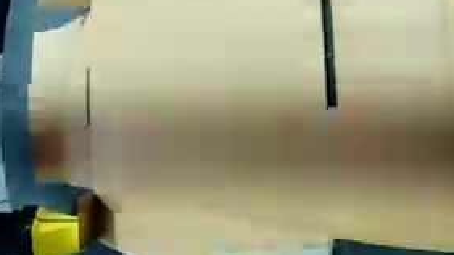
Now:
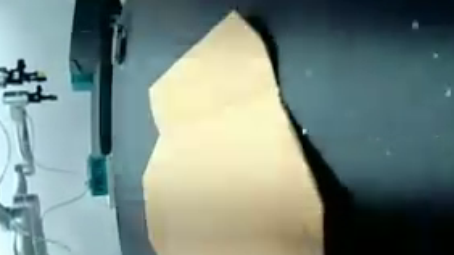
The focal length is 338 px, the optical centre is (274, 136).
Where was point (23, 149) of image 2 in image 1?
out of view
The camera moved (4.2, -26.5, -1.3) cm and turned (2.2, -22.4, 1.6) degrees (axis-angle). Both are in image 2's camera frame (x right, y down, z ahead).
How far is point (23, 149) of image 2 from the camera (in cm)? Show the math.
Match in image 1: out of view, so can't triangulate
Depth ≈ 178.8 cm
